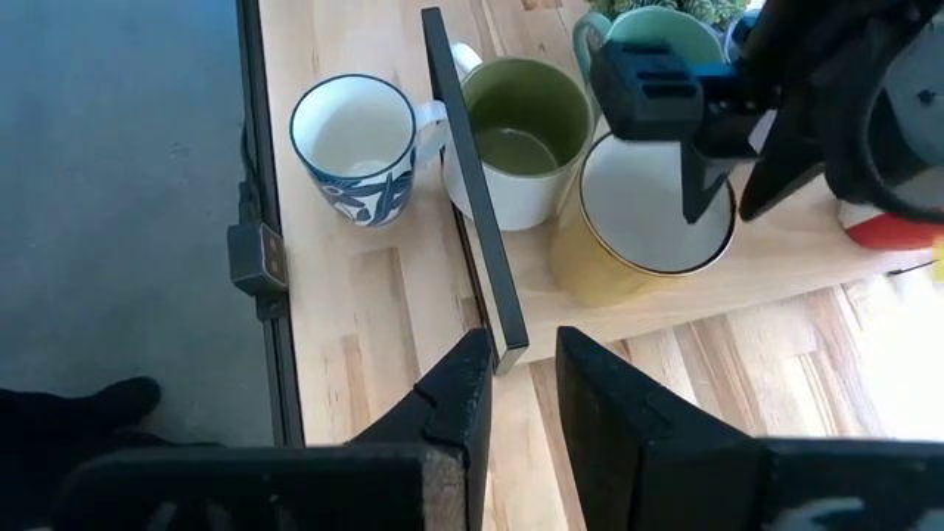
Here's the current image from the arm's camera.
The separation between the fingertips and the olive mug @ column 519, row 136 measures 31 cm.
